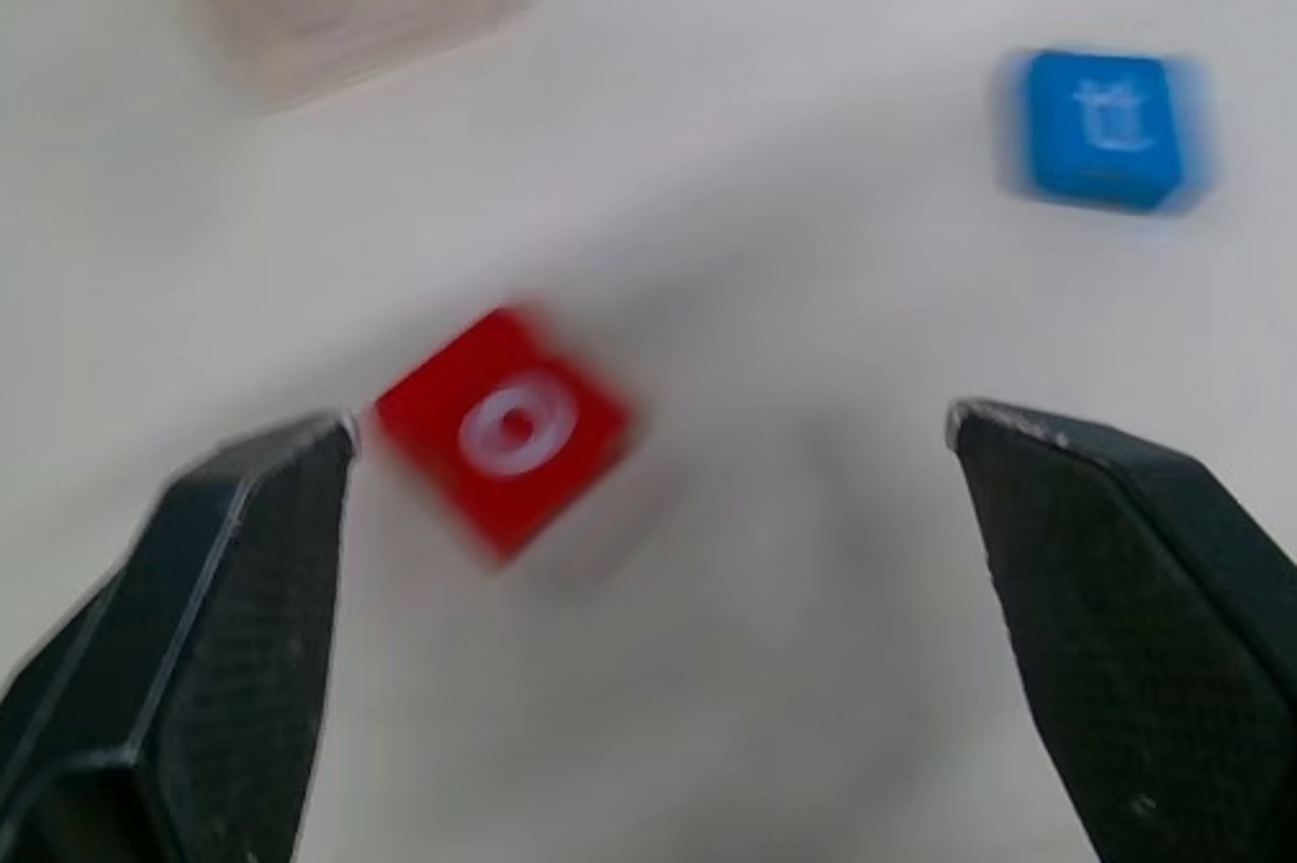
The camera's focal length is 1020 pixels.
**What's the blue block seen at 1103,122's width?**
About 0.026 m

